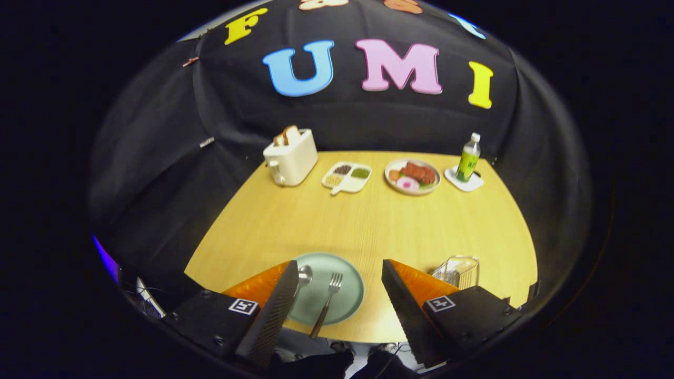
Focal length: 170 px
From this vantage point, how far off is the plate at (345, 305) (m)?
0.288 m.

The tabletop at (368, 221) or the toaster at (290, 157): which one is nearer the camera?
That's the tabletop.

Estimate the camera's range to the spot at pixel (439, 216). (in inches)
17.6 in, roughly.

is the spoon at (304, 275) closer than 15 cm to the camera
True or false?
false

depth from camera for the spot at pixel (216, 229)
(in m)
It's 0.500 m away.

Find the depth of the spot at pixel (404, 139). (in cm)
76.4 cm or so.

